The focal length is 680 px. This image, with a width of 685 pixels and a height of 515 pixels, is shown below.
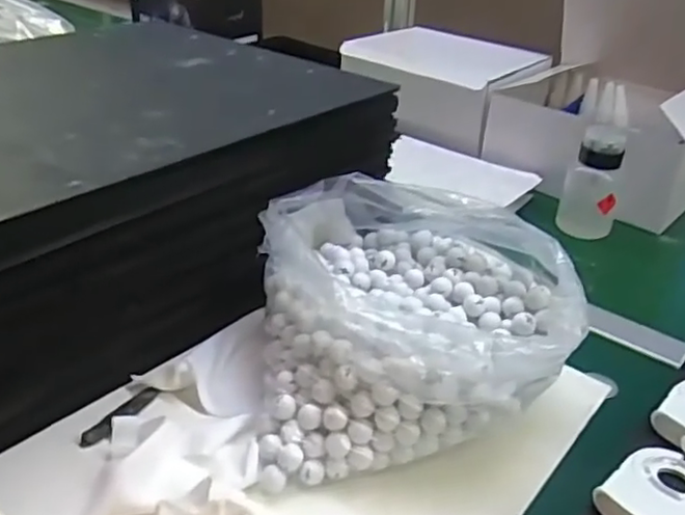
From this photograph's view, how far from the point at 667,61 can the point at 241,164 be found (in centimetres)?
65.5

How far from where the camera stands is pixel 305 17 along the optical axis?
1350mm

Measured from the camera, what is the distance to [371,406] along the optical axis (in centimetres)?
43.5

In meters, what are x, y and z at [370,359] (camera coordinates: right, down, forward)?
(0.018, 0.067, 0.443)

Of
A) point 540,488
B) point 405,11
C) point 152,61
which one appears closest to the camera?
point 540,488

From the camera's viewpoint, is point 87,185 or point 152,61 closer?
point 87,185

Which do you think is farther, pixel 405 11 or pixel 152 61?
pixel 405 11

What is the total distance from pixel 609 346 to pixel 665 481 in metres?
0.210

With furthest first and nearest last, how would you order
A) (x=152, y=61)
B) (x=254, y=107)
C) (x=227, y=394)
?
(x=152, y=61)
(x=254, y=107)
(x=227, y=394)

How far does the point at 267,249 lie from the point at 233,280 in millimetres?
70

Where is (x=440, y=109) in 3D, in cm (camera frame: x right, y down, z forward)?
(13.5, -20.3, 92.9)

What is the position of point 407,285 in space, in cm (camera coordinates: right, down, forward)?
(5.0, 2.1, 52.7)

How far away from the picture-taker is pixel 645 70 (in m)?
0.923

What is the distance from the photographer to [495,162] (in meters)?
0.913

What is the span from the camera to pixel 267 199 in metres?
0.560

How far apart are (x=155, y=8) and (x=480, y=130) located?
74.3 centimetres

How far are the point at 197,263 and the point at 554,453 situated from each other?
30.3 cm

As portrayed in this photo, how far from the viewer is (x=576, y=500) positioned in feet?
1.426

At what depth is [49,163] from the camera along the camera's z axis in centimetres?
45.0

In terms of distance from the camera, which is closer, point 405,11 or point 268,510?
point 268,510

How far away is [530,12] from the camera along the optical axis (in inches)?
66.66

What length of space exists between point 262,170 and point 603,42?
633mm

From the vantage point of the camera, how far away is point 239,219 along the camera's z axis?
0.550 meters
